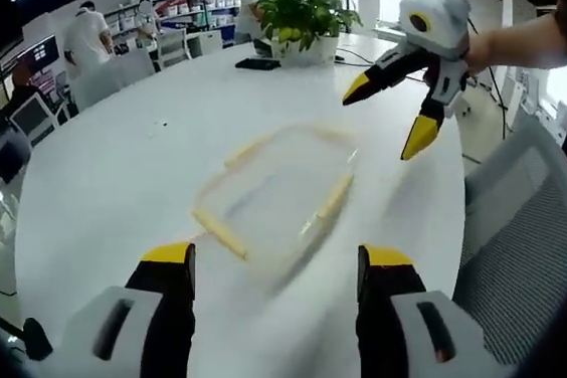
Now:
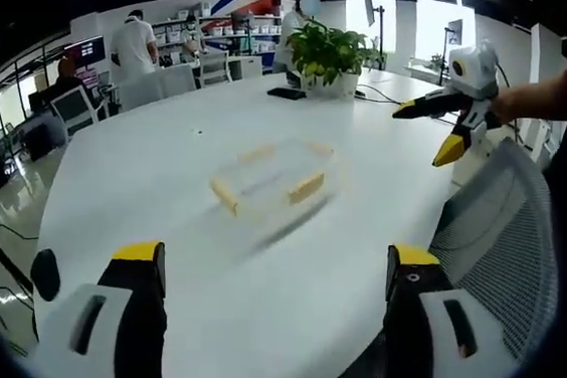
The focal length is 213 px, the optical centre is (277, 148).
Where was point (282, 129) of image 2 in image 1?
[264, 107]
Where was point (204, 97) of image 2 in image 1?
[165, 80]
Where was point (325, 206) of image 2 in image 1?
[346, 208]
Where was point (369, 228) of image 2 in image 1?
[402, 228]
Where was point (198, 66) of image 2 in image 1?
[155, 49]
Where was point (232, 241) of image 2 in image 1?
[243, 282]
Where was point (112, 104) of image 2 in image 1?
[71, 105]
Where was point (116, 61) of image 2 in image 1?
[69, 59]
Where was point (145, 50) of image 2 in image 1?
[98, 41]
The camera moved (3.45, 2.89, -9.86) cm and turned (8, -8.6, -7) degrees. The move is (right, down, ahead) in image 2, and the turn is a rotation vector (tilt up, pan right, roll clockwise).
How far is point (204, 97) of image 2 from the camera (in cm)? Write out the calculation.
Same point in image 1: (165, 80)
Lens distortion: too large to triangulate
Depth ≈ 94.0 cm
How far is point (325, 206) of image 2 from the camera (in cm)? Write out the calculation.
Same point in image 1: (346, 208)
Lens distortion: small
With the camera's turn undone = (346, 208) rotated by (-8, 8.6, 7) degrees = (378, 258)
Parallax in x = 378 - 325 = 53 px
Pixels from centre = 378 - 277 = 101 px
Depth = (focal length · move right - pixels from centre · move ahead) / parallax = (213 · 3.45 - 101 · (-9.86)) / 53 = (734.85 - (-995.86)) / 53 = 1730.71 / 53 = 32.7 cm
